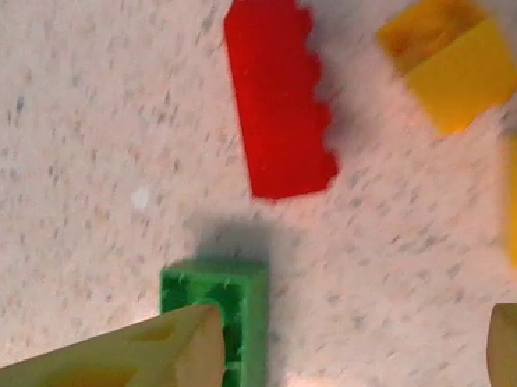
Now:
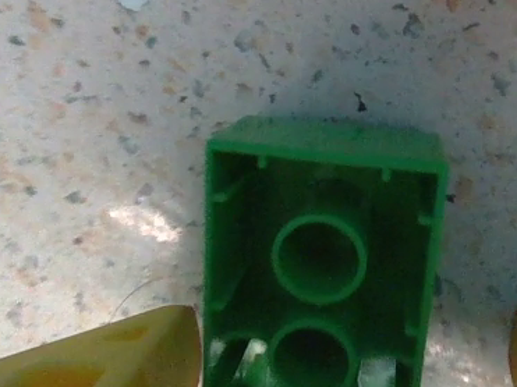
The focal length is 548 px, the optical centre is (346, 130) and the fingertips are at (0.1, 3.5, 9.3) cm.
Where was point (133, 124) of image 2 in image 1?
[138, 261]
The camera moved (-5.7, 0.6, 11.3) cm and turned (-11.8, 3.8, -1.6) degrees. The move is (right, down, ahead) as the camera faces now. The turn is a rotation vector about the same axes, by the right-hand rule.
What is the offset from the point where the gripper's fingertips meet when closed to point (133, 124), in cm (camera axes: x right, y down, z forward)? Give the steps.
Same point in image 1: (138, 261)
Lens distortion: small
With the camera's turn undone = (138, 261) rotated by (11.8, -3.8, 1.6) degrees = (99, 141)
Shift in x = 99 - 133 = -34 px
Pixels from centre = 99 - 346 = -247 px
Depth = (focal length · move right - pixels from centre · move ahead) / shift = (548 · (-5.7) - (-247) · 11.3) / (-34) = (-3123.6 - (-2791.1)) / (-34) = -332.5 / (-34) = 9.8 cm
Right of the camera = (x - centre x) · depth / focal length = (133 - 346) · 9.8 / 548 = -3.8 cm
Down from the camera = (y - centre y) · depth / focal length = (124 - 130) · 9.8 / 548 = -0.1 cm
Offset = (right, down, depth) - fingertips = (-3.8, -0.1, 9.8) - (0.1, 3.5, 9.3) = (-3.9, -3.6, 0.5) cm
Would the fingertips close on that exact spot? no
